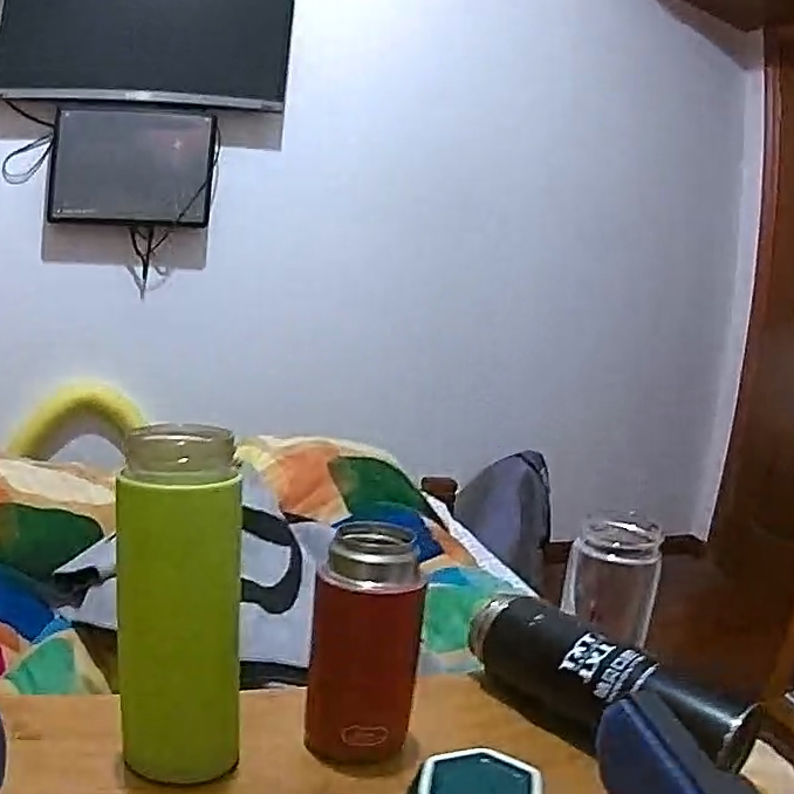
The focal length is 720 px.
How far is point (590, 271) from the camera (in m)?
2.041
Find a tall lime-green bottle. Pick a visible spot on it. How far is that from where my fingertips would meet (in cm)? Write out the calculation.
Where the fingertips would meet: pixel (303, 680), depth ~ 13.1 cm
Tall lime-green bottle: pixel (176, 490), depth ~ 31.7 cm
Forward = object depth - fingertip depth = 31.7 - 13.1 = 18.6 cm
Right of the fingertips ~ -5.7 cm
Down from the fingertips ~ -3.6 cm
Straight-line distance = sqrt(forward**2 + right**2 + down**2) = sqrt(18.6**2 + (-5.7)**2 + (-3.6)**2) = 19.8 cm
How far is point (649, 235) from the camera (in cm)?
206.0
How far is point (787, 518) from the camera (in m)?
2.053
